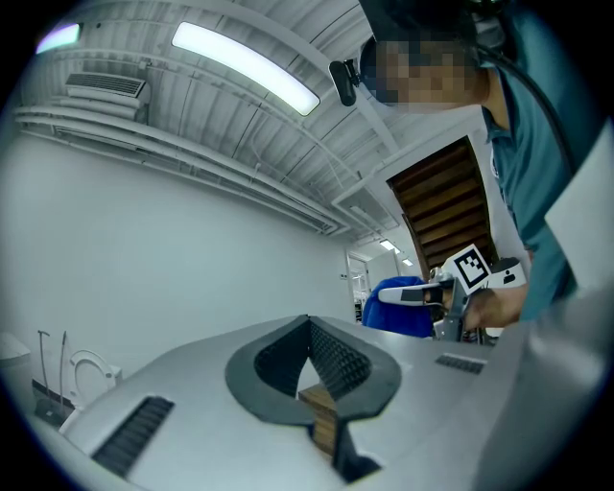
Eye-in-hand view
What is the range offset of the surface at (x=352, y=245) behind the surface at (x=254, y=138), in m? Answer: roughly 2.02 m
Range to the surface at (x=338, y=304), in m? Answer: roughly 2.33 m
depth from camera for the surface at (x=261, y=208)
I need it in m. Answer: roughly 1.97 m
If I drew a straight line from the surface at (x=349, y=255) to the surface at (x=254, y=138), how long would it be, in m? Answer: roughly 2.76 m
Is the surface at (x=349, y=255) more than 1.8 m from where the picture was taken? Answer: yes
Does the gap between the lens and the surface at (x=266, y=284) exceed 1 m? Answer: yes
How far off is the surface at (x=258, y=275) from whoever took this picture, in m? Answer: roughly 1.61 m
